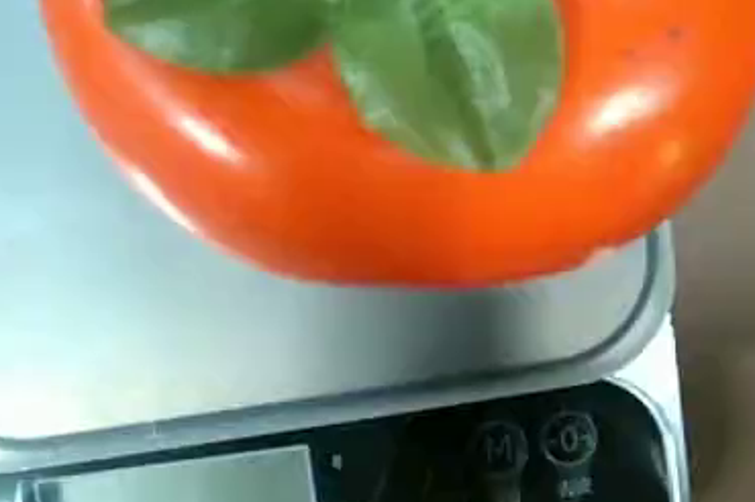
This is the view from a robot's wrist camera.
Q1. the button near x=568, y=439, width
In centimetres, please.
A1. Around 1.1 cm

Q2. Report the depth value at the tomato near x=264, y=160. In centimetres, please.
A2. Around 7.8 cm

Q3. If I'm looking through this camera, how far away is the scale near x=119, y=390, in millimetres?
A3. Around 140 mm

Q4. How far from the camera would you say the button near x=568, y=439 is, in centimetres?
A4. Around 16.3 cm

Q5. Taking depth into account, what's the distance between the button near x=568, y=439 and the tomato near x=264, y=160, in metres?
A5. Around 0.107 m

